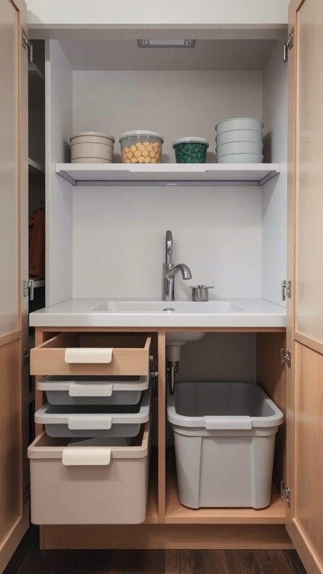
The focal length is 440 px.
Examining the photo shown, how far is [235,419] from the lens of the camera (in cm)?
151

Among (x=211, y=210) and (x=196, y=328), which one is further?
(x=211, y=210)

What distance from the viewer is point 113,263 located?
2168mm

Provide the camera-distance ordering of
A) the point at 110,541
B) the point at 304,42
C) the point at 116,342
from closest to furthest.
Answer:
the point at 304,42
the point at 110,541
the point at 116,342

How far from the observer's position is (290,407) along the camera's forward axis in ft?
4.74

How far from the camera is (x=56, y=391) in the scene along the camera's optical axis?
1.41 meters

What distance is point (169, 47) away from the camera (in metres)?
1.93

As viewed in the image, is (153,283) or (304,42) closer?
(304,42)

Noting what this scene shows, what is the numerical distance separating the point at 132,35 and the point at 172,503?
1668 millimetres

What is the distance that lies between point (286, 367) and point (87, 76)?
1638 mm

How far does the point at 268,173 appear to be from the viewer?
6.25 feet

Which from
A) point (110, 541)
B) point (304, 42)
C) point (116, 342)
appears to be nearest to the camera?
point (304, 42)

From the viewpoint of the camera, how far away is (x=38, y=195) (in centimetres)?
216

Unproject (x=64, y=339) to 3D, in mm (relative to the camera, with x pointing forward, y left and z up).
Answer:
(1706, 374, -202)

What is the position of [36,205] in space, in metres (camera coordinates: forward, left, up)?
(2.15, 0.60, 0.40)

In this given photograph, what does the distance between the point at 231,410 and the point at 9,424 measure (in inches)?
42.7

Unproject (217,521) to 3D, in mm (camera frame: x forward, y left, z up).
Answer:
(1529, -192, -805)

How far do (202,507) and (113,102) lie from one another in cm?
182

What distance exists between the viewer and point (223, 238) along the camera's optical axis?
2.16 meters

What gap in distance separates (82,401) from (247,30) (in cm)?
136

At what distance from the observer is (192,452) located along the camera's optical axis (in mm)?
1539

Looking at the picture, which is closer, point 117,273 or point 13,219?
point 13,219

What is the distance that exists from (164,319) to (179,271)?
674mm
